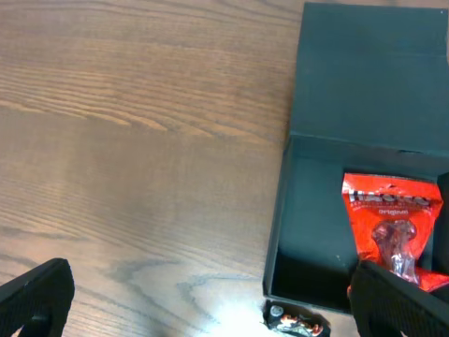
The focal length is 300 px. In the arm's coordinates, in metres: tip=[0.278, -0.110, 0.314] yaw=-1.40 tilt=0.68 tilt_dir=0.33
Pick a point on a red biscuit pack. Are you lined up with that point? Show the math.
Red biscuit pack: pixel (392, 204)
Going straight down, the gripper lands at: (238, 246)
Gap right in the image: about 0.184 m
Gap up in the image: about 0.049 m
Image right, in the arm's axes = (cos(yaw), sin(yaw)) = (cos(-1.40), sin(-1.40)) = (0.170, -0.985)
Image up, in the arm's axes = (-sin(yaw), cos(yaw)) = (0.985, 0.170)
Move = gap right * image right + gap up * image up = 0.184 * (0.170, -0.985) + 0.049 * (0.985, 0.170) = (0.080, -0.173) m
New position = tip + move = (0.278, -0.110) + (0.080, -0.173) = (0.358, -0.283) m
Length of the move = sqrt(0.080^2 + (-0.173)^2) = 0.191 m
Lined up (within 0.02 m)? 0.191 >= 0.02, so no
